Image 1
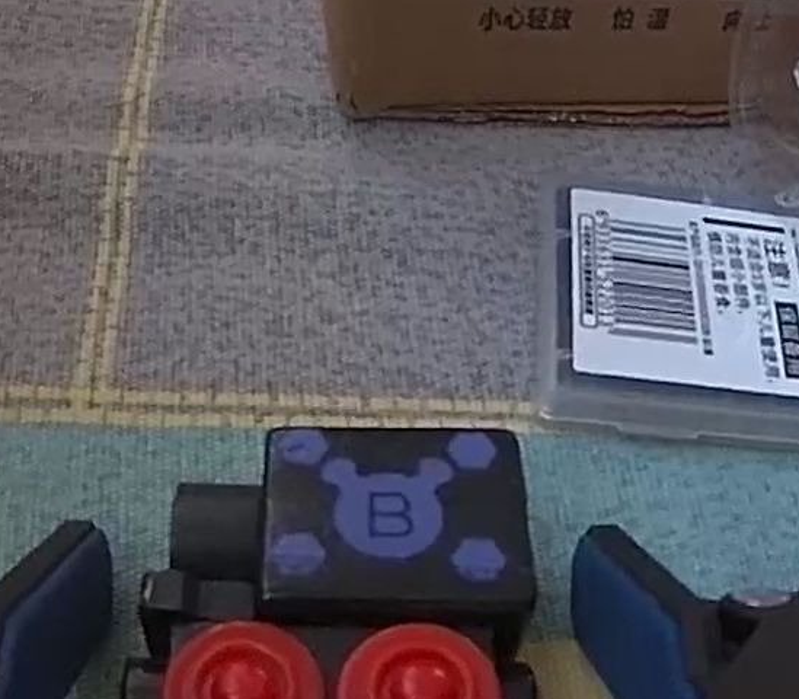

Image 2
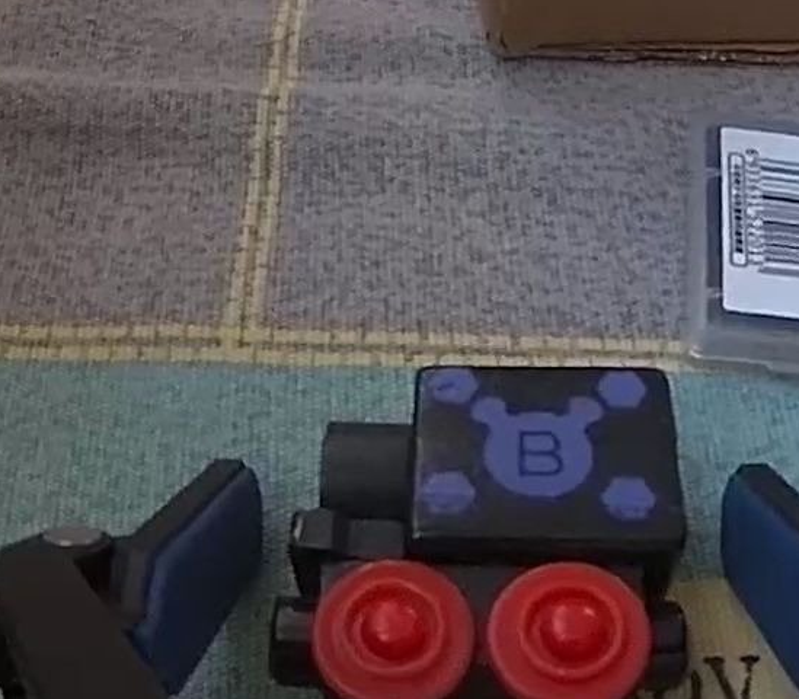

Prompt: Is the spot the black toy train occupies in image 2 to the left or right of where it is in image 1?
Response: Right.

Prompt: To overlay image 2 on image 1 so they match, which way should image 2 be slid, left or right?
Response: Left.

